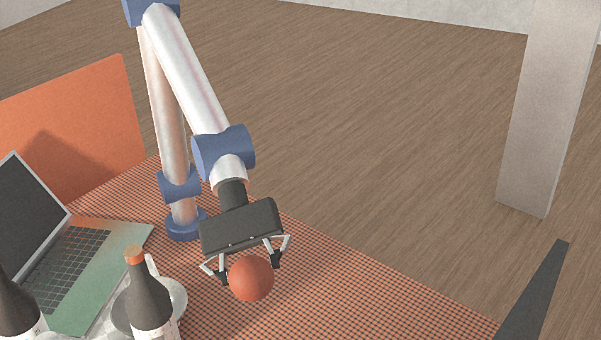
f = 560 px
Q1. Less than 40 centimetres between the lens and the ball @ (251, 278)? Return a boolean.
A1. False

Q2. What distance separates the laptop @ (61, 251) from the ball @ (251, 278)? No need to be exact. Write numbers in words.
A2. Seventy-three centimetres.

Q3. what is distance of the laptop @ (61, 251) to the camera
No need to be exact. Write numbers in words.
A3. One hundred thirty-two centimetres.

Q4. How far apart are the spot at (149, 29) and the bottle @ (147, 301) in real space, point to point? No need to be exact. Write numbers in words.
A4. Forty-five centimetres.

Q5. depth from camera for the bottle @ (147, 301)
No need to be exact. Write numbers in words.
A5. Ninety-three centimetres.

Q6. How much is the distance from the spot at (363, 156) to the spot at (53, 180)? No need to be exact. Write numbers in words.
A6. One hundred fifty-one centimetres.

